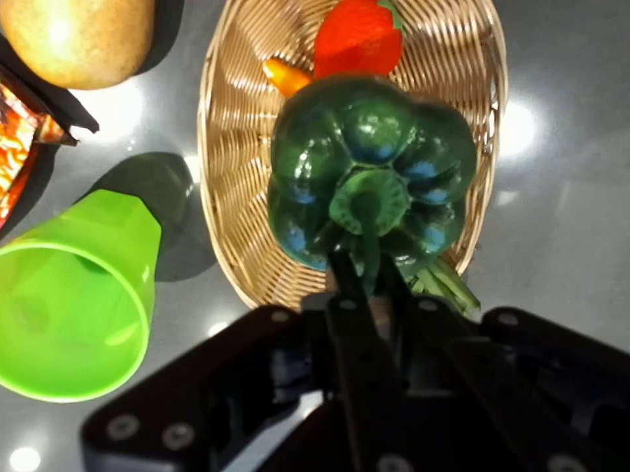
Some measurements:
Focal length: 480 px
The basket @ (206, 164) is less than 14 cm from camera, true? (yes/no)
no
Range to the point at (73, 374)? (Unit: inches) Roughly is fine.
9 in
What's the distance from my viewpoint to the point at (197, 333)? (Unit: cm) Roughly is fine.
35 cm
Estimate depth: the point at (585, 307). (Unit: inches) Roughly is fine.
15 in
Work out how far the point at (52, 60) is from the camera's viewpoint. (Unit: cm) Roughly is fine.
22 cm
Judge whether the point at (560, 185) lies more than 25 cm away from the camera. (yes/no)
yes
